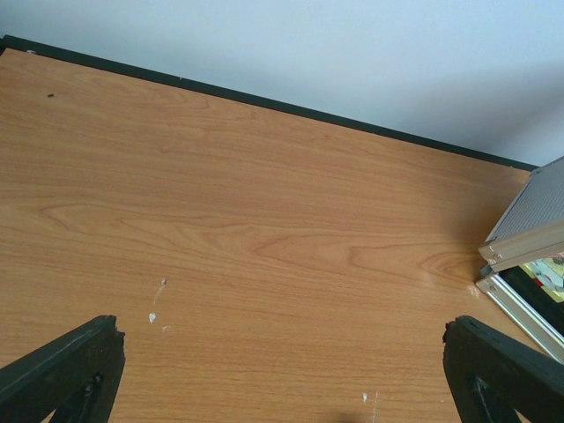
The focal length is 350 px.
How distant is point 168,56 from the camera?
0.444m

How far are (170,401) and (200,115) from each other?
0.312 meters

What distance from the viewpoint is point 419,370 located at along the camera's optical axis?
0.344 metres

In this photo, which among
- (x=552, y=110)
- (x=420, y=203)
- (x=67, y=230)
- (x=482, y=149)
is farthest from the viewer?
(x=482, y=149)

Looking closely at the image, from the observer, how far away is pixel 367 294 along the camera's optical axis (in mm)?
369

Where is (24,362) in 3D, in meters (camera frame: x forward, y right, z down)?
(0.066, -0.049, 0.029)

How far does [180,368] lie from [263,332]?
79 millimetres

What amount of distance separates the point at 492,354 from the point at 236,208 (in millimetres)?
319

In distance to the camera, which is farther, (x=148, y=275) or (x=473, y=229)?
(x=473, y=229)

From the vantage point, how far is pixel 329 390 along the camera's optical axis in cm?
31.0

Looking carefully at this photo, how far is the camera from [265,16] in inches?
15.44

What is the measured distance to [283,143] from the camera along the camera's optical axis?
0.443 m

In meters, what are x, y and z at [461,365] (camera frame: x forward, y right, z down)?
(0.085, 0.045, 0.038)

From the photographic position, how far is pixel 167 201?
0.358 metres

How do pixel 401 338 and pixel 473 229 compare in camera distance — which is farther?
pixel 473 229

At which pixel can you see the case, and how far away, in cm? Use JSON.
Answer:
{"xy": [529, 232], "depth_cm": 34.9}

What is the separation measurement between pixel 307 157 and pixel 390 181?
119 mm

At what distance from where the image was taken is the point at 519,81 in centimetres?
45.2
